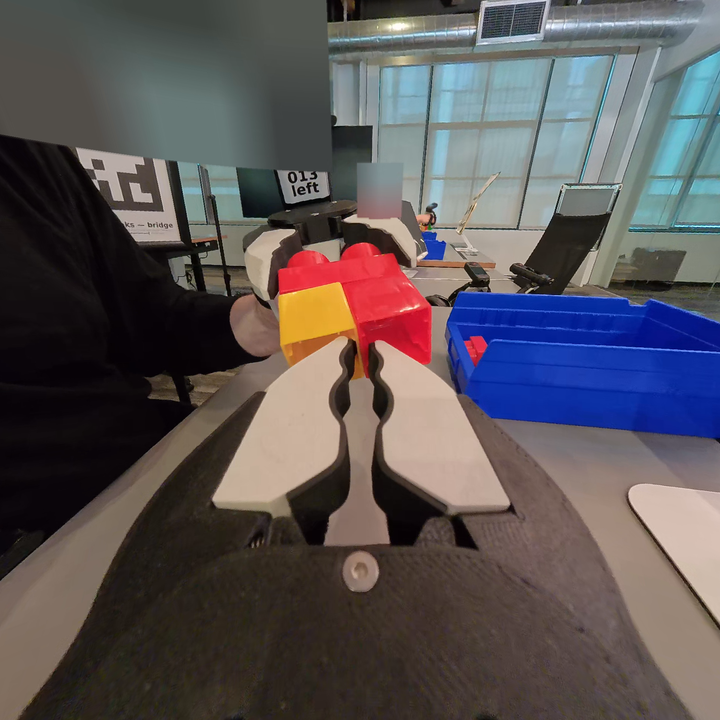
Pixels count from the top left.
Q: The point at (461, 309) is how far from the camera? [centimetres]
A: Roughly 48.8 centimetres.
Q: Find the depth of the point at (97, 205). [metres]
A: Roughly 0.300 metres.
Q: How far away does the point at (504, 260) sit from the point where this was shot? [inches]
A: Roughly 191.6 inches.
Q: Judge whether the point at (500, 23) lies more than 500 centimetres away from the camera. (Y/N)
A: N.
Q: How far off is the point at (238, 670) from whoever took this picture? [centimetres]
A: Roughly 4.0 centimetres.
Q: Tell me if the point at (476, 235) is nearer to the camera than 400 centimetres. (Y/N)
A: N.
